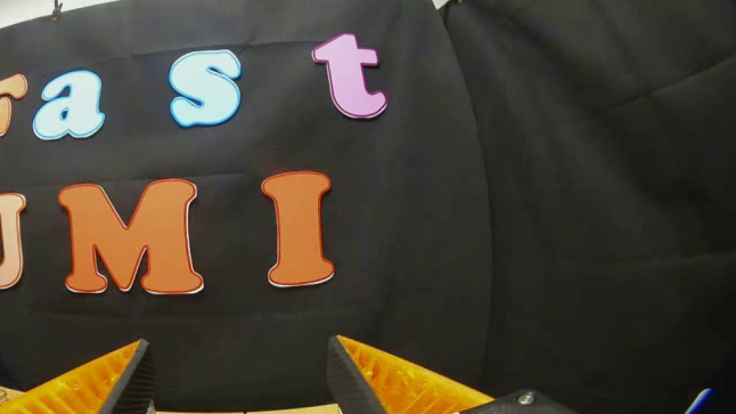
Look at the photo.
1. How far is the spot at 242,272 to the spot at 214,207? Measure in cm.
Straight line: 18.3 cm.
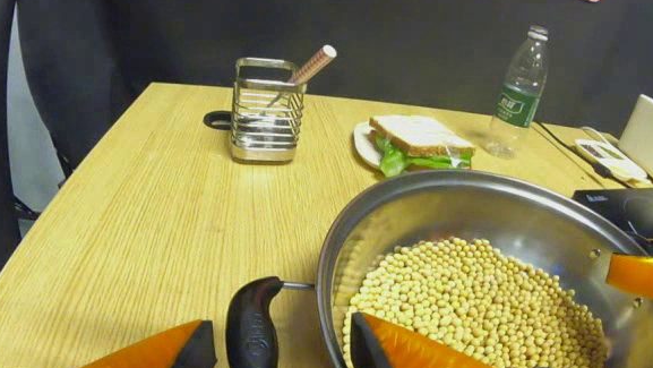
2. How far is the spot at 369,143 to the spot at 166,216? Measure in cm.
Straight line: 27.7 cm.
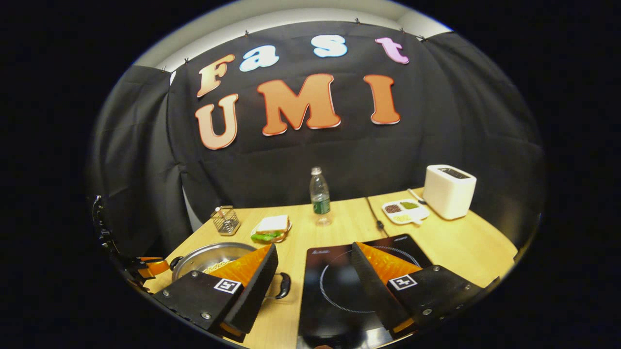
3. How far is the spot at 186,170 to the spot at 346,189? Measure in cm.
Straight line: 86.8 cm.
